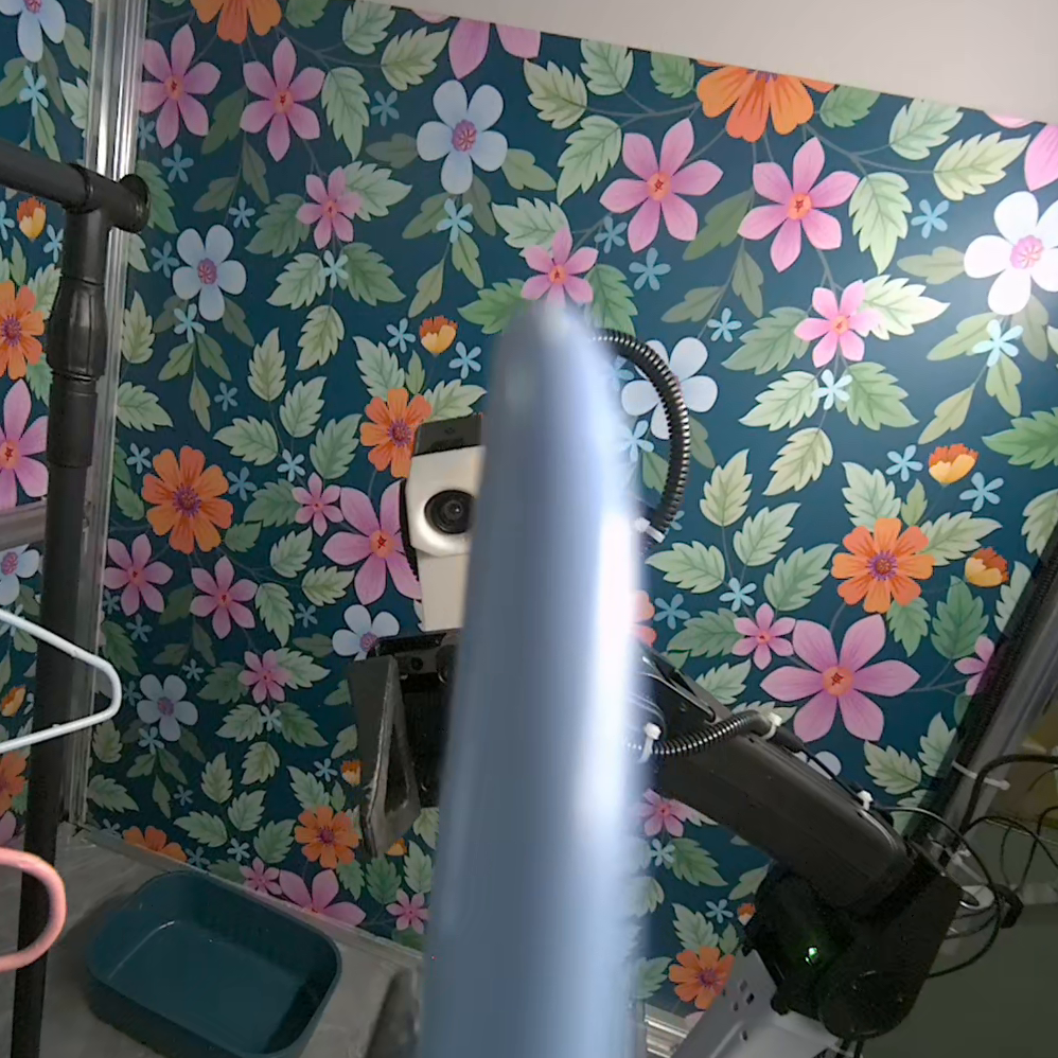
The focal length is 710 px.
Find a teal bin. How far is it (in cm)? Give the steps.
Position in the image: (210, 970)
Endpoints: (104, 922), (313, 1029)
Size in the image = sqrt((313 - 104)^2 + (1029 - 922)^2) = 235 px
Physical size ≈ 25.1 cm
Depth = focal length * physical size / size in the image = 710 * 25.1 / 235 = 75.8 cm
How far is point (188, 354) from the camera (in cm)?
81.0
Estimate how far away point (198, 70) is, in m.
0.722
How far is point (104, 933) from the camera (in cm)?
75.6
